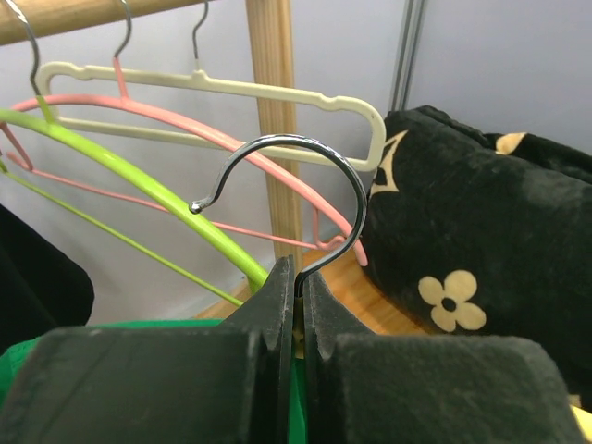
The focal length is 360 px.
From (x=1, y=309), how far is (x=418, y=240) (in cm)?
50.9

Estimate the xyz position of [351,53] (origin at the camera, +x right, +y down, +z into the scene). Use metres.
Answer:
(0.090, -0.312, 0.650)

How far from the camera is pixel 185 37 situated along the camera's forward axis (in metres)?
0.470

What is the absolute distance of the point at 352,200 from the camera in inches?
35.71

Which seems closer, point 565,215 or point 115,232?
point 565,215

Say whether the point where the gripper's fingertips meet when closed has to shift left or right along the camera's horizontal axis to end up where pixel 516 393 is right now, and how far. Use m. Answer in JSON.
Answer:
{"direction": "right", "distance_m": 0.019}

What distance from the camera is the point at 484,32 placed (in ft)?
1.998

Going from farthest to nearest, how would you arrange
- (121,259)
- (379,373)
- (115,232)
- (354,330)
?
(121,259)
(115,232)
(354,330)
(379,373)

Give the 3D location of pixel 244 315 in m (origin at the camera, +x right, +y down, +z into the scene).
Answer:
(-0.014, 0.022, 0.087)

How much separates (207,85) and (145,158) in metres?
0.245

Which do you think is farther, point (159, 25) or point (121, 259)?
point (121, 259)

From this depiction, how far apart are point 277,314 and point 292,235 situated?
434mm

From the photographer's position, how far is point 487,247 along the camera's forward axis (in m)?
0.492

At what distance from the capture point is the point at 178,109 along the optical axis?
1.681 ft

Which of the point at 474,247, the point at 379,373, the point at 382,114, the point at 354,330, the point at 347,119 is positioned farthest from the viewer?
the point at 382,114

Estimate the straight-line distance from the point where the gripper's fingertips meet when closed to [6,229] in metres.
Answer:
0.360

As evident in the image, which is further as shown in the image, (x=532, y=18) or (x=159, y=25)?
(x=532, y=18)

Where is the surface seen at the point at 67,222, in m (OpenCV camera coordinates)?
(-0.324, -0.004, 0.496)

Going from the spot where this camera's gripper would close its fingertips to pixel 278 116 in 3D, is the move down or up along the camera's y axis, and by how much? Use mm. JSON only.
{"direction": "up", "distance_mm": 142}

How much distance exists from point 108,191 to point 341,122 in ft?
1.477

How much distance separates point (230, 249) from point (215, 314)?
48.0 cm

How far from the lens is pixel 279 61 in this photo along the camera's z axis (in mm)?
368

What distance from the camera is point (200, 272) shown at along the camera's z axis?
2.324 ft

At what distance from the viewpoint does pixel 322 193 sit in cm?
82.2

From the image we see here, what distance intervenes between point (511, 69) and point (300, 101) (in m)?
0.481

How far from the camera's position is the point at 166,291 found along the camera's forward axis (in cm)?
67.9

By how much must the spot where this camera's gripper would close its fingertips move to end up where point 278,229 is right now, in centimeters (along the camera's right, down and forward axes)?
(-3.3, -1.2, 38.4)
